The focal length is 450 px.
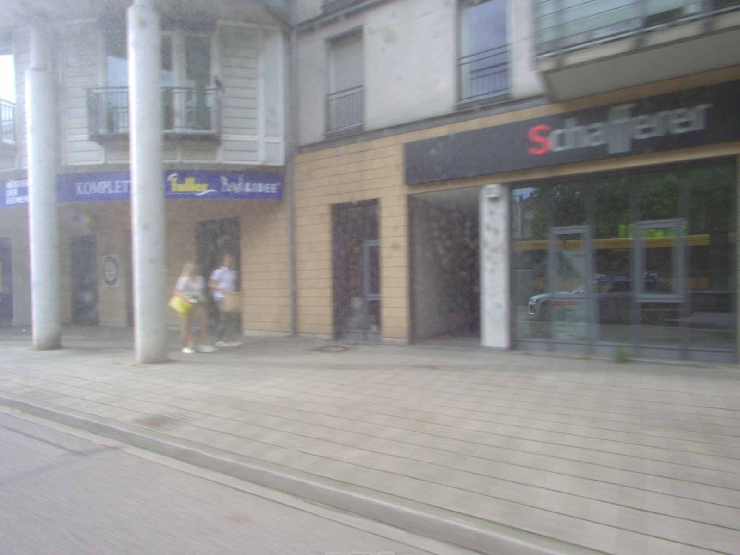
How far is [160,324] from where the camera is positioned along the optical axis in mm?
7717

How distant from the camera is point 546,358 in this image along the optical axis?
7688 millimetres

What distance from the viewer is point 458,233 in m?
11.9

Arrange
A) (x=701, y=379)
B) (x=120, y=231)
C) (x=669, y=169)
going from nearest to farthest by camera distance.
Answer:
1. (x=701, y=379)
2. (x=669, y=169)
3. (x=120, y=231)

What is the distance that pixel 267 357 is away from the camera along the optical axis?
8.19 metres

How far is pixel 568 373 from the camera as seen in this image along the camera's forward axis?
260 inches

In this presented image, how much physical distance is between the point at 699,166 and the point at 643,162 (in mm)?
825

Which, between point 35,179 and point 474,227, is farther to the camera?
point 474,227

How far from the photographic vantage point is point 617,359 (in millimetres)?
7222

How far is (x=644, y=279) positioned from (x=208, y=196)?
8.80m

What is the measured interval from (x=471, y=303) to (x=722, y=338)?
5772 millimetres

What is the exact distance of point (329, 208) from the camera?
1026cm

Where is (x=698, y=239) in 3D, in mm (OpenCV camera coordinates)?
(9993, -1102, 14107)

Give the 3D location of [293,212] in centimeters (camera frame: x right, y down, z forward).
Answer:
(-180, -146, 1068)

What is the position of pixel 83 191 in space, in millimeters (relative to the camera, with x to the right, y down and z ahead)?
(-6523, -1887, 10219)

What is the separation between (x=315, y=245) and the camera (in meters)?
10.4

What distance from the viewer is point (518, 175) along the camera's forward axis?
815 cm

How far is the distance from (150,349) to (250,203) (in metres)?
4.92

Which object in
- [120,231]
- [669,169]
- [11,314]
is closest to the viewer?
[669,169]

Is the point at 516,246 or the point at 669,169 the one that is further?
the point at 516,246

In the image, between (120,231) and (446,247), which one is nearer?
(446,247)

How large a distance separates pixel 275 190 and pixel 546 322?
268 inches

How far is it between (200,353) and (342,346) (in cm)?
282
